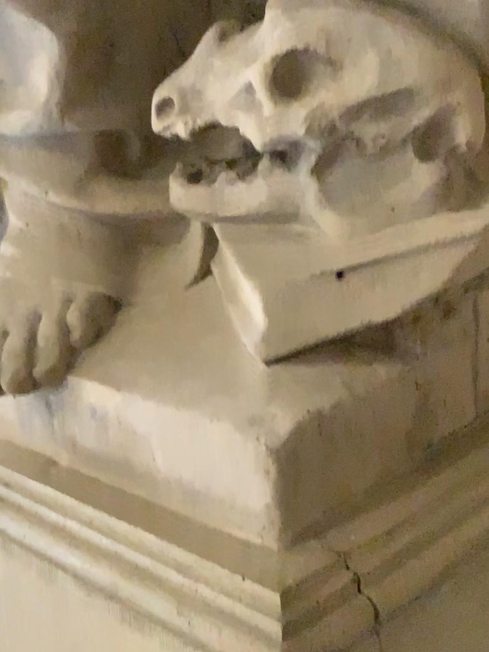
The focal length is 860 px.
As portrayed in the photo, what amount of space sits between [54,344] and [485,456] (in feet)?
1.89

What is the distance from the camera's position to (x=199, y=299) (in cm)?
116

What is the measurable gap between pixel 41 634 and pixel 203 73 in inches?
29.1

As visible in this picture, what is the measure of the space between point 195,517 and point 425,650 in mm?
294

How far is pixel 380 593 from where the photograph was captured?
907 millimetres

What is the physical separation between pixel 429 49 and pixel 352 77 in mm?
92

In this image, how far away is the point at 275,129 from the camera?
0.97 metres

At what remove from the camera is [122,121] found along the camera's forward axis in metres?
1.21

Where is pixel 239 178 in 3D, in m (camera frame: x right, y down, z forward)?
(-0.01, -0.19, 1.10)

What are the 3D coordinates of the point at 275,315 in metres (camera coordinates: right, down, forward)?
(0.03, -0.01, 0.96)

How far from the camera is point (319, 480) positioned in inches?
37.5

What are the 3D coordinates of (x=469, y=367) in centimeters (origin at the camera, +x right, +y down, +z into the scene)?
(31, 6, 117)

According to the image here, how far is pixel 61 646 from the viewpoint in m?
1.10

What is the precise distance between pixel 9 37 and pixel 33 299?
344 mm

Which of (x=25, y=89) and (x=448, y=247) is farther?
(x=25, y=89)

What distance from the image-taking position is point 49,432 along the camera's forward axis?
3.95ft

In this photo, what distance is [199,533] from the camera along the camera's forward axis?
3.15ft

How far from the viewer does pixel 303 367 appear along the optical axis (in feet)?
3.22

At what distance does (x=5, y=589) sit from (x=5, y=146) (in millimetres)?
609
